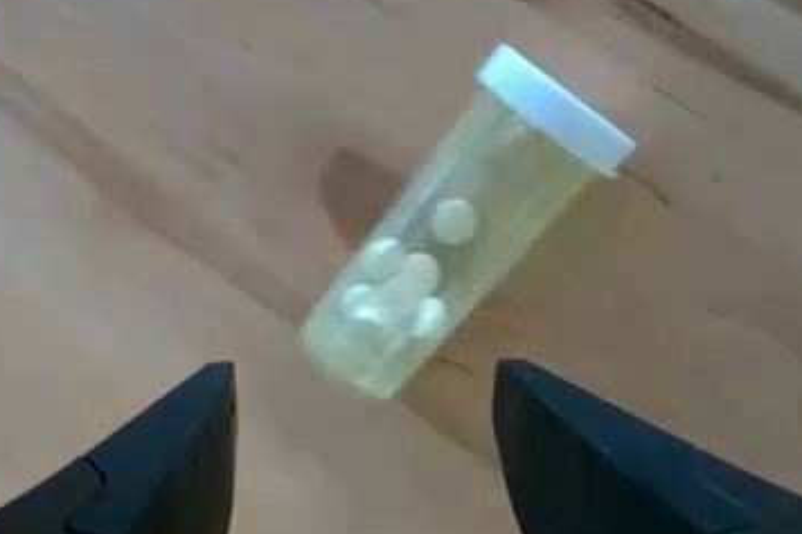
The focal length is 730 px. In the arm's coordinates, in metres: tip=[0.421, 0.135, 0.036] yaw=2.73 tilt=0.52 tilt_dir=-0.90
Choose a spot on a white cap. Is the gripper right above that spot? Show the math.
White cap: pixel (535, 95)
Spot straight below the gripper: (440, 344)
Error right in the picture ≈ 0.017 m
Error up in the picture ≈ 0.044 m
Picture right, in the arm's axes = (cos(yaw), sin(yaw)) = (cos(2.73), sin(2.73)) = (-0.916, 0.400)
Picture up, in the arm's axes = (-sin(yaw), cos(yaw)) = (-0.400, -0.916)
Move = error right · picture right + error up · picture up = 0.017 · (-0.916, 0.400) + 0.044 · (-0.400, -0.916) = (-0.033, -0.034) m
Target = tip + move = (0.421, 0.135) + (-0.033, -0.034) = (0.388, 0.101) m
Distance to move = √((-0.033)² + (-0.034)²) = 0.047 m
Lined up (within 0.02 m)? 0.047 ≥ 0.02, so no
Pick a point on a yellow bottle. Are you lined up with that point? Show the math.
Yellow bottle: pixel (530, 147)
Spot straight below the gripper: (440, 344)
Error right in the picture ≈ 0.016 m
Error up in the picture ≈ 0.036 m
Picture right, in the arm's axes = (cos(yaw), sin(yaw)) = (cos(2.73), sin(2.73)) = (-0.916, 0.400)
Picture up, in the arm's axes = (-sin(yaw), cos(yaw)) = (-0.400, -0.916)
Move = error right · picture right + error up · picture up = 0.016 · (-0.916, 0.400) + 0.036 · (-0.400, -0.916) = (-0.029, -0.027) m
Target = tip + move = (0.421, 0.135) + (-0.029, -0.027) = (0.392, 0.108) m
Distance to move = √((-0.029)² + (-0.027)²) = 0.040 m
Lined up (within 0.02 m)? 0.040 ≥ 0.02, so no
